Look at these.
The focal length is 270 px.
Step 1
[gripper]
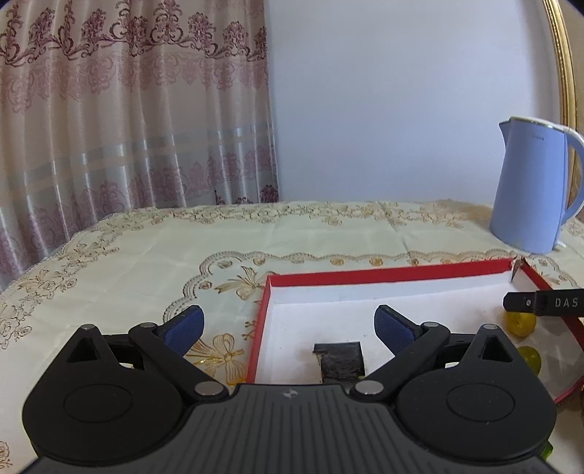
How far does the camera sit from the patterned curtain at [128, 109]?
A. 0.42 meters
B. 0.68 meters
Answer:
B.
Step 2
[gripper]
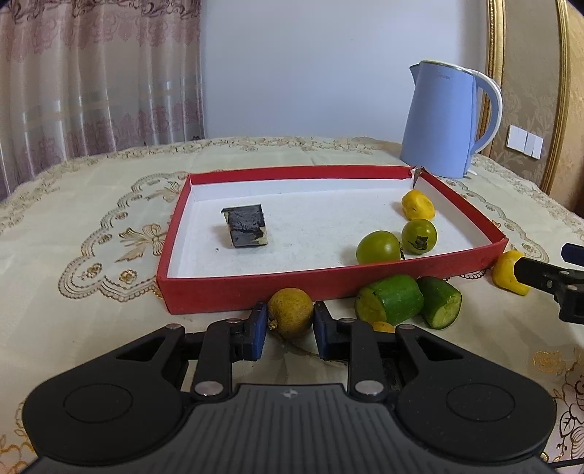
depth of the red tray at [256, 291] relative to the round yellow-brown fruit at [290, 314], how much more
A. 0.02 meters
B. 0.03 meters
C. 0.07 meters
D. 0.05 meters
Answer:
B.
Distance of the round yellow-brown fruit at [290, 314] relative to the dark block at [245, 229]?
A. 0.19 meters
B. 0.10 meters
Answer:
B.
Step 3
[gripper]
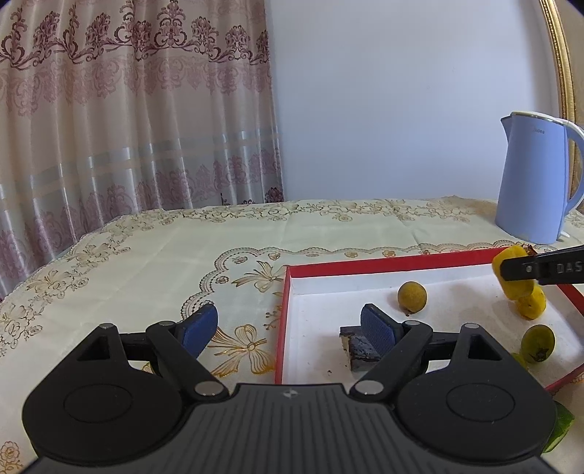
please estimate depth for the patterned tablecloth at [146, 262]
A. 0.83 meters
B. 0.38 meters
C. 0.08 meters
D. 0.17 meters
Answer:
B.
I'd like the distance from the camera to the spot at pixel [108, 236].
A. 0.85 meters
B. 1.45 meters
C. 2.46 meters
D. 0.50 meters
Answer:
D.
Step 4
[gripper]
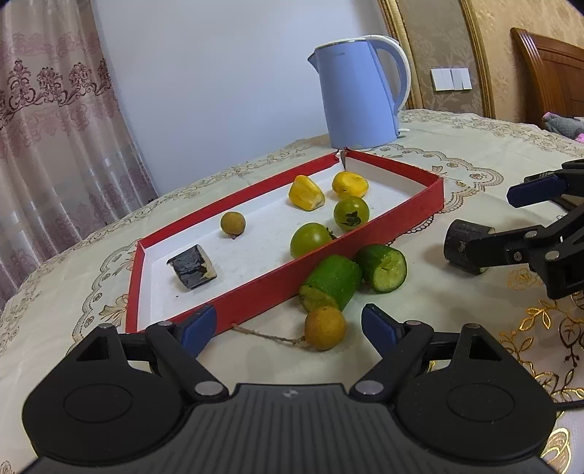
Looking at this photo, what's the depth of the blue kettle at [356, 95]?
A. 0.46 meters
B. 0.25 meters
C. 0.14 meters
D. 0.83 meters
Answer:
A.
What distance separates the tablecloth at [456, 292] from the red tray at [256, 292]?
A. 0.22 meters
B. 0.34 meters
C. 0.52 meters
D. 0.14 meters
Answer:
D.
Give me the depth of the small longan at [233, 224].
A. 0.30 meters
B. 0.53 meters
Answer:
A.
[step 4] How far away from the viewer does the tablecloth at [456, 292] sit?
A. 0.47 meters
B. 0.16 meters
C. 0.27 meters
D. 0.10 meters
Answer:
B.
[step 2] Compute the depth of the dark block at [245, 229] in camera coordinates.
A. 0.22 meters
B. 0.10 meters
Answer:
A.
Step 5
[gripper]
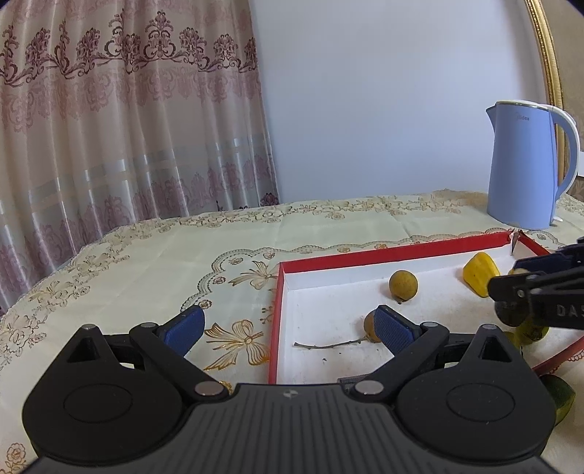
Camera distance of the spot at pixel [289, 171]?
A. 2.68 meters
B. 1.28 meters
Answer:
B.
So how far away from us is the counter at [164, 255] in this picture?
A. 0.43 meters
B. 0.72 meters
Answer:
A.
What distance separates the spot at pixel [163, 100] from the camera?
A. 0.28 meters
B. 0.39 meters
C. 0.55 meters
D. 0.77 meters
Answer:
D.
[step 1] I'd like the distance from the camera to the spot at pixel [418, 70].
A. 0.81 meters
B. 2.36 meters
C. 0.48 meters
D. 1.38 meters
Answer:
A.
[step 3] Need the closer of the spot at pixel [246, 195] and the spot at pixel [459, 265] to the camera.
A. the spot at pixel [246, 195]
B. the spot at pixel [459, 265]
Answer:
B.
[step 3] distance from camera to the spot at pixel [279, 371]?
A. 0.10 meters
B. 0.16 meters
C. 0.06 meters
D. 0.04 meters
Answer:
B.
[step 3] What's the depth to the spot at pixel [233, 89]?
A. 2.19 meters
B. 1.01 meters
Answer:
B.
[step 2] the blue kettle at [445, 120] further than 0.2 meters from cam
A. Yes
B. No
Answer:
A.
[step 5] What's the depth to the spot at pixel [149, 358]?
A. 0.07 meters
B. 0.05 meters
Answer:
A.
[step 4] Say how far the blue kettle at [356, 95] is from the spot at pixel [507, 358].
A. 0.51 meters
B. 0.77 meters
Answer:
A.
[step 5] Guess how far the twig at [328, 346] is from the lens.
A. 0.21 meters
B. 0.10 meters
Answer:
A.
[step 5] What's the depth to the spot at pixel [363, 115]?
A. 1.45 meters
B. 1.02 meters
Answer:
B.
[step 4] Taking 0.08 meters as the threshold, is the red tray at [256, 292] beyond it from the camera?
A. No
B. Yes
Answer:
B.
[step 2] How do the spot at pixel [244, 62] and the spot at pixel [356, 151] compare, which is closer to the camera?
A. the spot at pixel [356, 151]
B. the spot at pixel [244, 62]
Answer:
A.
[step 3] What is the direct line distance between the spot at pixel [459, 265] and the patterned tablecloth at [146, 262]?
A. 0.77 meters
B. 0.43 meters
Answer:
B.
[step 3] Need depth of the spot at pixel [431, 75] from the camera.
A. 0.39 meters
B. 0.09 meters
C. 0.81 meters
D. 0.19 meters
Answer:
C.
